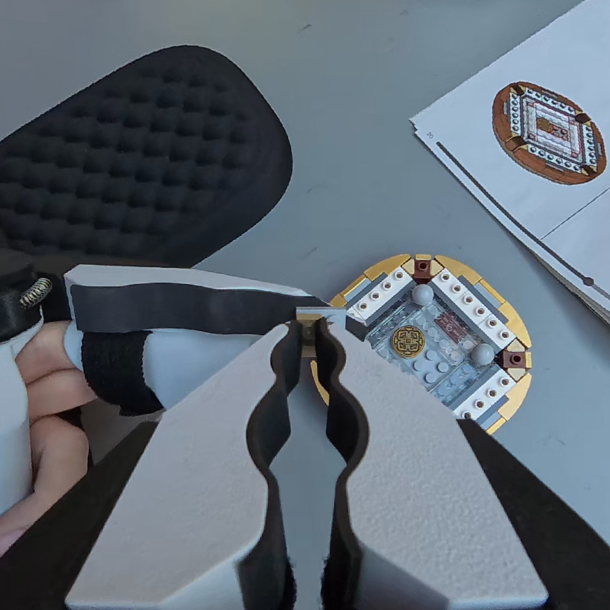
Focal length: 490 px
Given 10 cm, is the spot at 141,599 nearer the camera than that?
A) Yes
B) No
A
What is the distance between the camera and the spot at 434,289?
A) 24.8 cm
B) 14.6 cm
A
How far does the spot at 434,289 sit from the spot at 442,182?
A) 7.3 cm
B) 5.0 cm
A
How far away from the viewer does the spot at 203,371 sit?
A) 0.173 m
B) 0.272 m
A
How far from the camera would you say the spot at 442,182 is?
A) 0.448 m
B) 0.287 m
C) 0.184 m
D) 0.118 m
B
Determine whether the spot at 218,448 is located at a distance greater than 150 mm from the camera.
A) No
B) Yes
A
